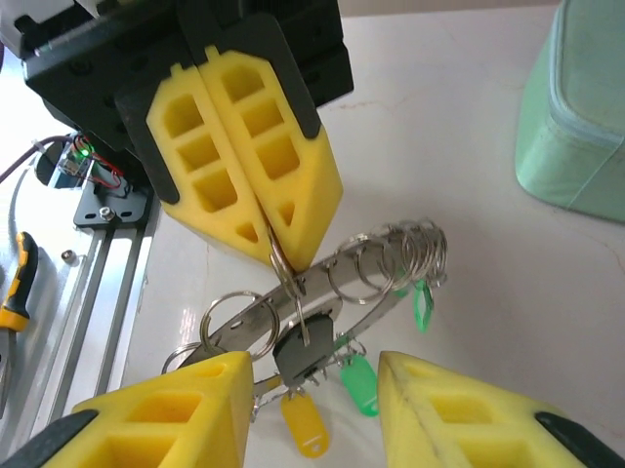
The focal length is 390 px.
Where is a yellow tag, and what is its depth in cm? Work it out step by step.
Location: (303, 426)
Edges: (290, 430), (320, 416)
Span in the image = sqrt((320 - 290)^2 + (430 - 416)^2) = 33 px
Real span ≈ 2.2 cm
Depth = focal length * real span / span in the image = 390 * 2.2 / 33 = 26.0 cm
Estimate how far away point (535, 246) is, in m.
0.336
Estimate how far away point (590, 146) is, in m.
0.296
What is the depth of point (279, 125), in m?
0.105
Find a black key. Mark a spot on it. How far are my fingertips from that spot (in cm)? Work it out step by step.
Where the fingertips would meet: at (316, 371), depth ≈ 9.4 cm
Black key: at (301, 353), depth ≈ 12.0 cm
Ahead = object depth - fingertip depth = 12.0 - 9.4 = 2.6 cm
Right of the fingertips ≈ -0.4 cm
Down from the fingertips ≈ 0.4 cm
Total distance = sqrt(ahead^2 + right^2 + down^2) = sqrt(2.6^2 + (-0.4)^2 + 0.4^2) = 2.7 cm
